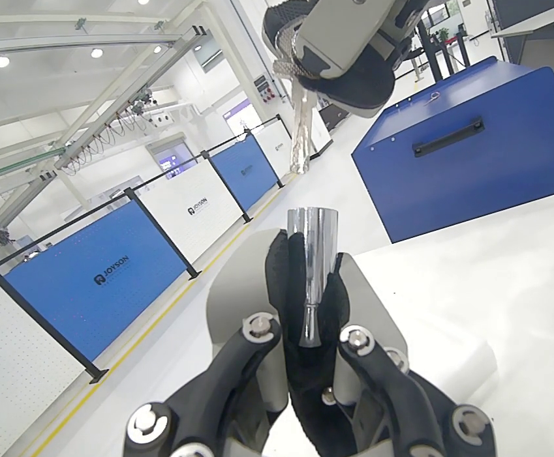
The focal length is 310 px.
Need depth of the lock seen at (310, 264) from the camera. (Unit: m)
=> 0.12 m.
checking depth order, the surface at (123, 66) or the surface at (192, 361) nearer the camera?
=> The surface at (192, 361).
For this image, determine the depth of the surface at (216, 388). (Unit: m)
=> 0.07 m.
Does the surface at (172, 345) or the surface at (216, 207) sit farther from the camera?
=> The surface at (216, 207).
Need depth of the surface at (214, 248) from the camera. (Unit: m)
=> 4.41 m.
